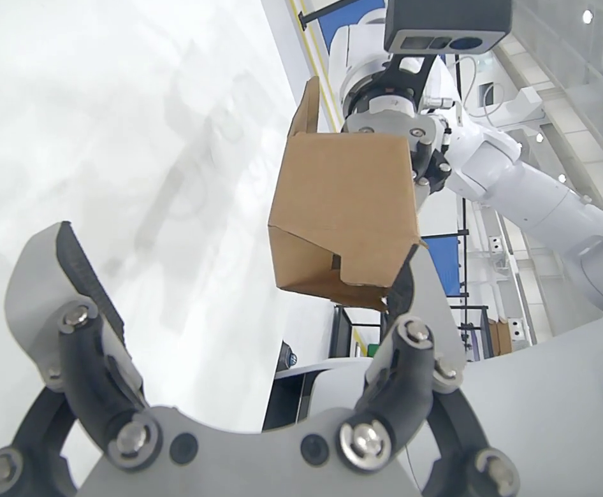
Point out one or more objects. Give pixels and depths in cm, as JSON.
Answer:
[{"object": "carton", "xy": [340, 209], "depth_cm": 16.9}]

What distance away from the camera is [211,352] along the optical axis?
1.071 feet

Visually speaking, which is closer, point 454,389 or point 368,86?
point 454,389

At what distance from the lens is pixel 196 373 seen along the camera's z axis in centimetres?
29.8

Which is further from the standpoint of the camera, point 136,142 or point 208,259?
point 208,259

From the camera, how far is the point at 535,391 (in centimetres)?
42.2

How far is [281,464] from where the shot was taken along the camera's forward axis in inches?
2.09

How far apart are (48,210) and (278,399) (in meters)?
0.695

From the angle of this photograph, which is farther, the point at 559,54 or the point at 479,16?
the point at 559,54

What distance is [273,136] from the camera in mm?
517

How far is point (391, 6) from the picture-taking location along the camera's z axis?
183 millimetres

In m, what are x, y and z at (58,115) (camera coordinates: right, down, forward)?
(-0.165, -0.091, 0.178)

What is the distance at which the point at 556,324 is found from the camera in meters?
4.588

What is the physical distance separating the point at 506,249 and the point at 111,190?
5601 millimetres

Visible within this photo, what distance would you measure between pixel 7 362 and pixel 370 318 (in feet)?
10.371

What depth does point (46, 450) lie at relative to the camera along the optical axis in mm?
63

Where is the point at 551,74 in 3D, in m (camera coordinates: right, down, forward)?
(3.982, -2.758, 5.030)

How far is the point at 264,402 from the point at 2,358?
342 mm
